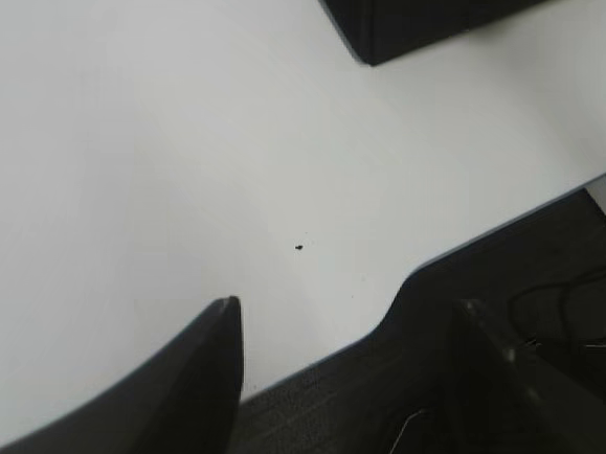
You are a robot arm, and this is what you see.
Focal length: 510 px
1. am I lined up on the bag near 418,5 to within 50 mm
No
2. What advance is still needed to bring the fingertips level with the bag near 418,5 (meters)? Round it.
Close to 0.29 m.
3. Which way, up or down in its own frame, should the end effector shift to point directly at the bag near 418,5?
Go up.
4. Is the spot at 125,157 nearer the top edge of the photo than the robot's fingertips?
Yes.
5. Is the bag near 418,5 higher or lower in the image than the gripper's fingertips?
In the image, the bag near 418,5 appears higher than the gripper's fingertips.
